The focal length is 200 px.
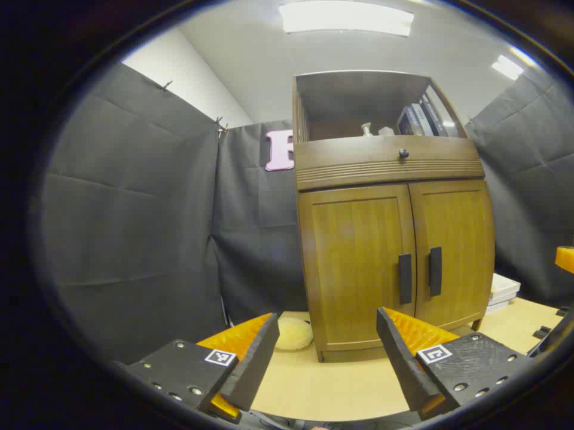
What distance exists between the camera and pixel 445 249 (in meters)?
0.304

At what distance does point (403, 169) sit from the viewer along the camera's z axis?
0.357 m

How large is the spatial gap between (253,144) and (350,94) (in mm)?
719

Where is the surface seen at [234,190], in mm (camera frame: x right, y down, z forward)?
(-317, -162, 1110)

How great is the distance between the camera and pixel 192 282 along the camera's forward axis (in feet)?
2.838

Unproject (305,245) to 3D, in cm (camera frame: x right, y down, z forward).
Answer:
(3.7, 7.1, 38.9)

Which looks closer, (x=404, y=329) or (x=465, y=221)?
(x=404, y=329)

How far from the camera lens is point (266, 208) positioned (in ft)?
3.437

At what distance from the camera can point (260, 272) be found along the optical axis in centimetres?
100.5

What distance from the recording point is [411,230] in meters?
0.332

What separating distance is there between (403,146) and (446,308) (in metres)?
0.466

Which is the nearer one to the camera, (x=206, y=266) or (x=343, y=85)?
(x=343, y=85)

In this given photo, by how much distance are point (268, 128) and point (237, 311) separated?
1349 mm

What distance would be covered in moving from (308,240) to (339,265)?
85 mm

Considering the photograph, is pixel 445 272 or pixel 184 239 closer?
pixel 445 272

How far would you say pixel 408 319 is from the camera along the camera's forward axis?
10.0 cm

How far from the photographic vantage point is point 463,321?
0.794 ft
